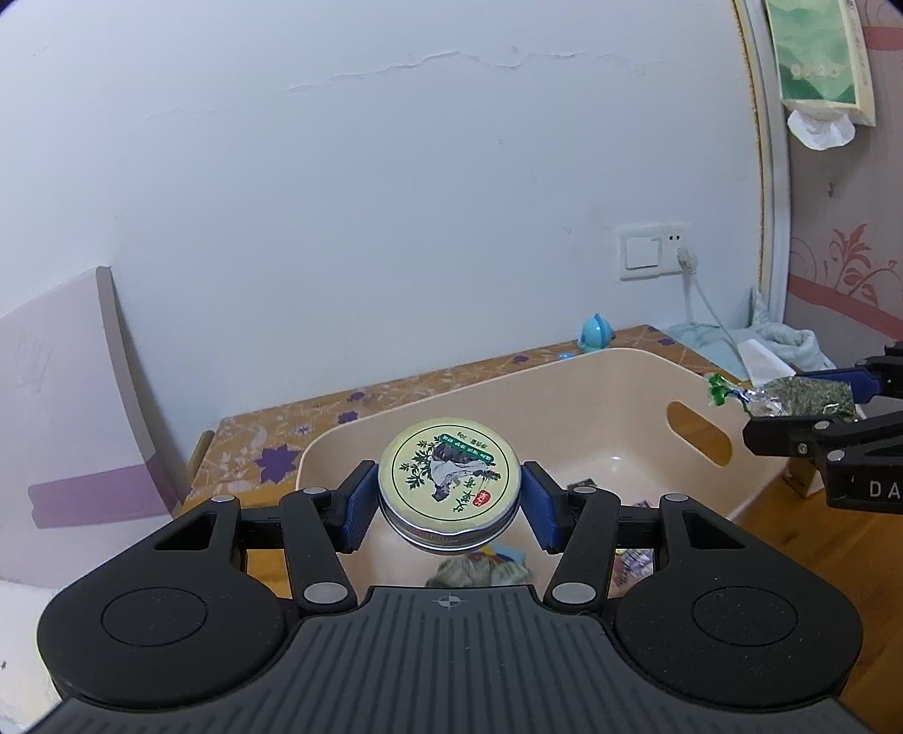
- From the camera's point of view, does the round tin near [450, 477] need to move closer or farther to get to the beige tub near [591, 416]?
= farther
- Does the round tin near [450, 477] measure narrower than 0.026 m? Return a boolean.
= false
- To reach the beige tub near [591, 416], does the round tin near [450, 477] need to go left or right, judging by the image?
= right
